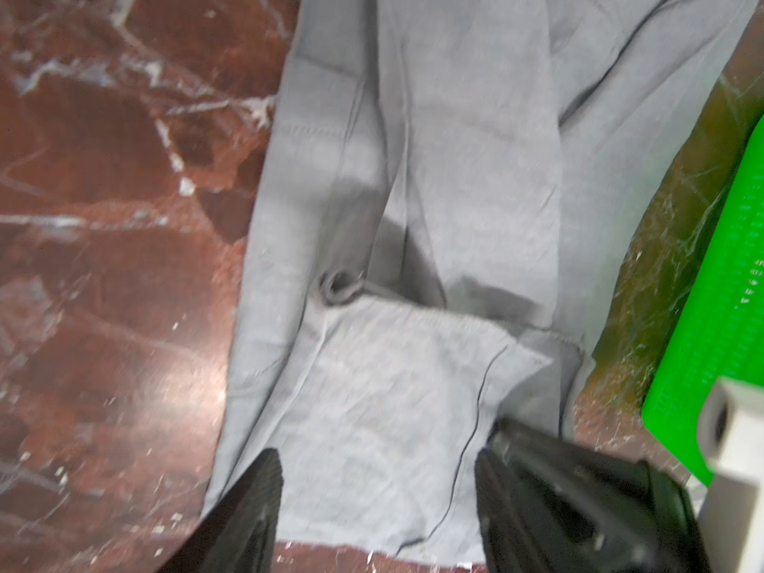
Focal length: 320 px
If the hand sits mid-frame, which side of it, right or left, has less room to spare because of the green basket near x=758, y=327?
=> right
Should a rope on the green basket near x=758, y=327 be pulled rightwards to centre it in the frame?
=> no
